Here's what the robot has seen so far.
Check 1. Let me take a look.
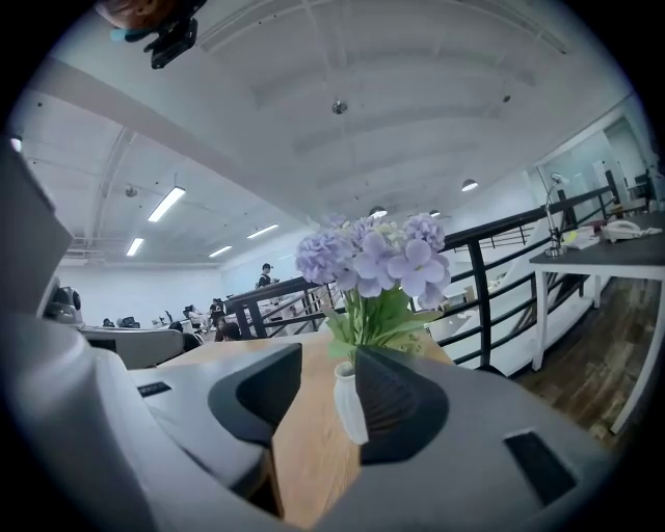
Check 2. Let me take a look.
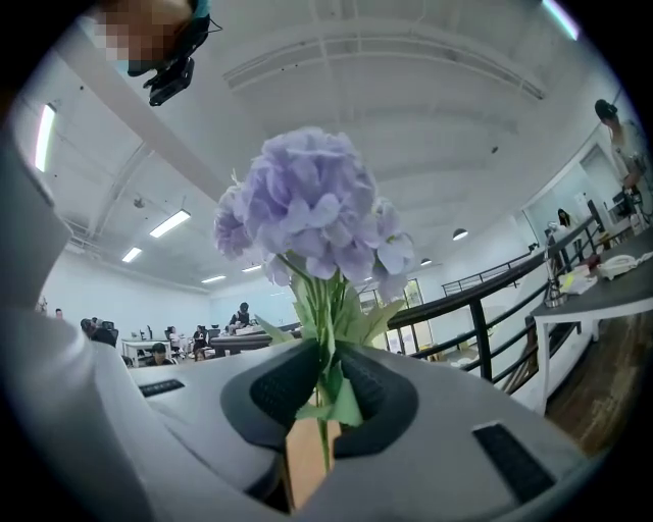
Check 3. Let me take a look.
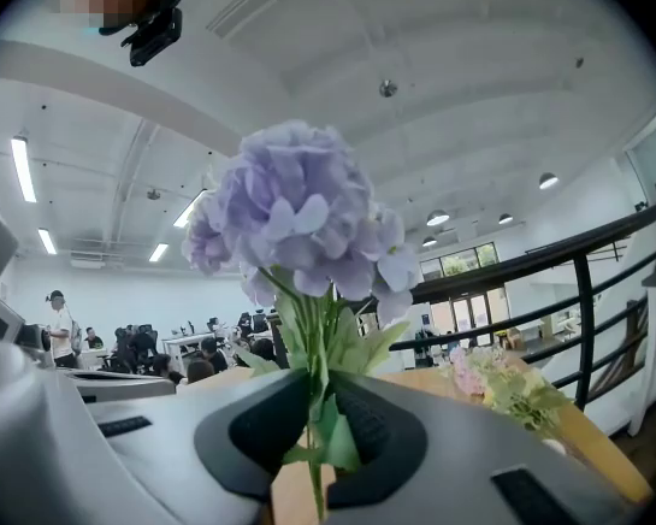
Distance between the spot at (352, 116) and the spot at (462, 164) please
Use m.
3.10 m

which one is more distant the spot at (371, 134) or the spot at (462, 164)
the spot at (462, 164)

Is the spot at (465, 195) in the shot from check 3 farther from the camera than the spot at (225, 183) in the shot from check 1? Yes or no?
yes

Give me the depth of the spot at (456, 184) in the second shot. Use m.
3.43 m

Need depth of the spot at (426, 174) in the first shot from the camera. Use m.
4.47 m

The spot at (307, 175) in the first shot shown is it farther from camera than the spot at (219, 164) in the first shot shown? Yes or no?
yes

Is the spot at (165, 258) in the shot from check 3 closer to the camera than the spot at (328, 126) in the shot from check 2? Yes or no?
no

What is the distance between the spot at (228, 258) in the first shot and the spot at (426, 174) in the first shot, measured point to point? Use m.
8.18 m

